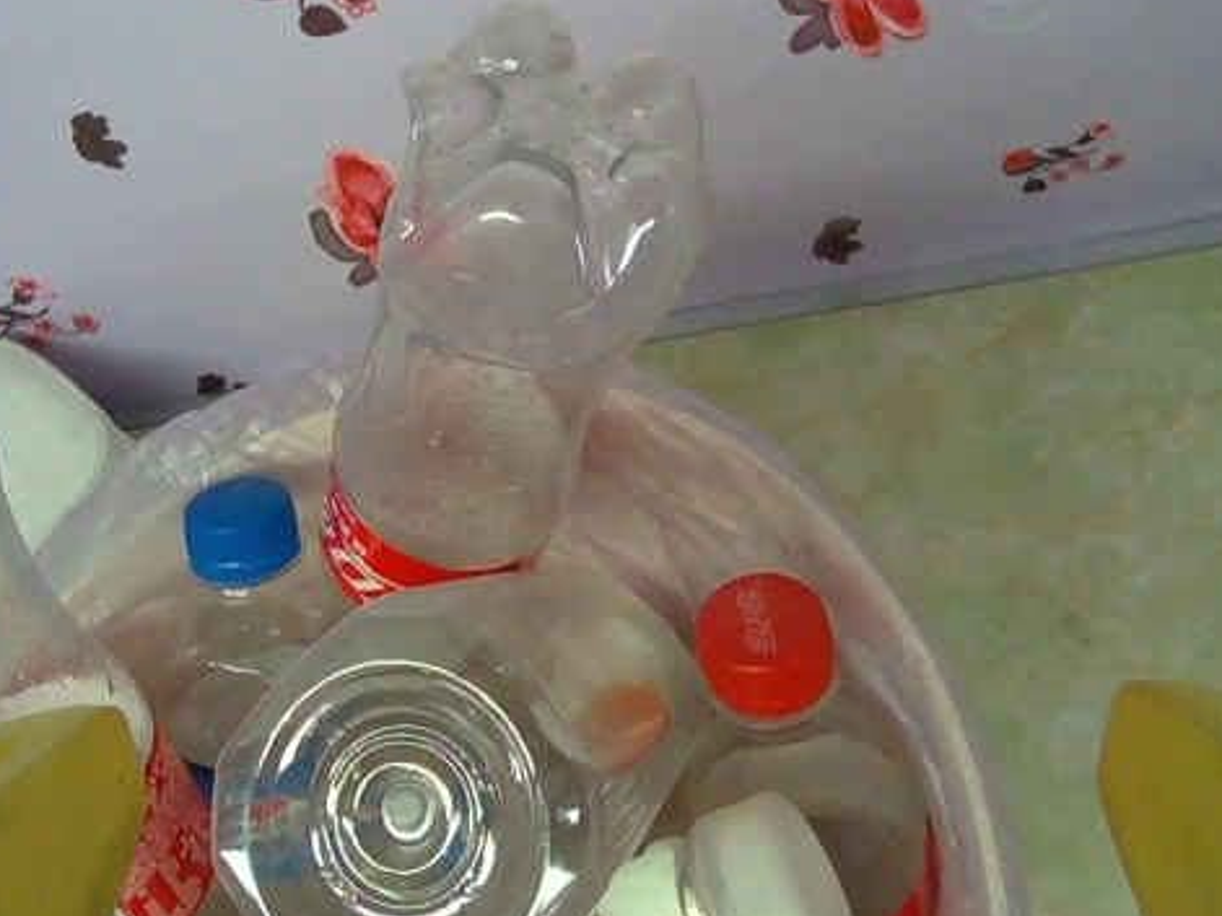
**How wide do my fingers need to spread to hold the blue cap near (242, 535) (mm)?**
Roughly 30 millimetres.

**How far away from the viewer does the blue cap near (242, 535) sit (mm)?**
273 millimetres, roughly.

